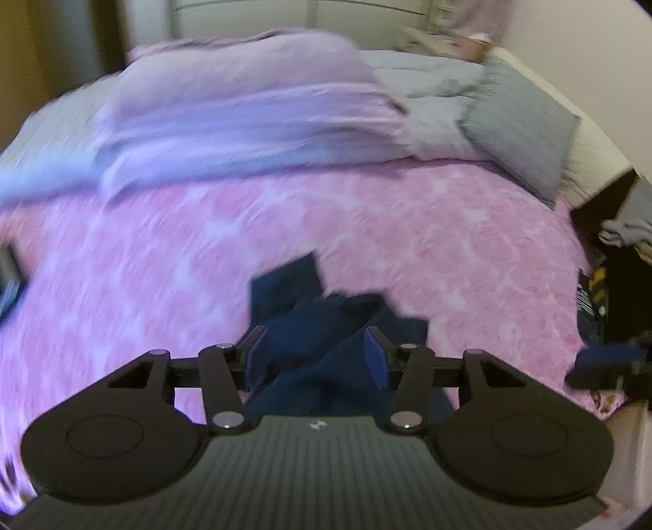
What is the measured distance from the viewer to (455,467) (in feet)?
0.14

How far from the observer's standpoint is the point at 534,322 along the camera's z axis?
54.3cm

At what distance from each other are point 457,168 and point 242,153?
0.61 metres

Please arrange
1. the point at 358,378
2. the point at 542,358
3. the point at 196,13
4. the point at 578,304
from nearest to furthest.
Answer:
1. the point at 358,378
2. the point at 542,358
3. the point at 578,304
4. the point at 196,13

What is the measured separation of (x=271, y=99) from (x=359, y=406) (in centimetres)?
57.4

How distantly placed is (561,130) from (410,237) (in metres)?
0.72

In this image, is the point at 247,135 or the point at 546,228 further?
the point at 546,228

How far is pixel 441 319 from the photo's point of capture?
0.54 m

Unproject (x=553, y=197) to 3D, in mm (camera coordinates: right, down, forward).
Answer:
(764, -207, 767)

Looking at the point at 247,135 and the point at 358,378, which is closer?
the point at 358,378

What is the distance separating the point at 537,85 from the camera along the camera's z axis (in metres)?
0.70

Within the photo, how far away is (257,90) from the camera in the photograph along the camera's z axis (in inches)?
21.78

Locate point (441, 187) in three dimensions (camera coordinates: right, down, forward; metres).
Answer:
(0.327, -0.197, 0.755)

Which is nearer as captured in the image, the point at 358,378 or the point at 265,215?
the point at 358,378

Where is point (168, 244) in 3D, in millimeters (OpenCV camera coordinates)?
(-305, -35, 574)

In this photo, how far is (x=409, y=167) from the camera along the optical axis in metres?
0.78

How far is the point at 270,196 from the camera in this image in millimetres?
671

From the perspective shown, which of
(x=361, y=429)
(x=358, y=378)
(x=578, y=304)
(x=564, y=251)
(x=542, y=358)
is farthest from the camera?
(x=564, y=251)

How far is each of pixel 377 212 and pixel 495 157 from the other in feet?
1.54

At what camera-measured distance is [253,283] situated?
21.25 inches

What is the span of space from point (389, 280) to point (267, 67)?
51.0 centimetres

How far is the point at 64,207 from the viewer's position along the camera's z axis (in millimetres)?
600

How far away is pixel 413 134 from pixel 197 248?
1.950ft
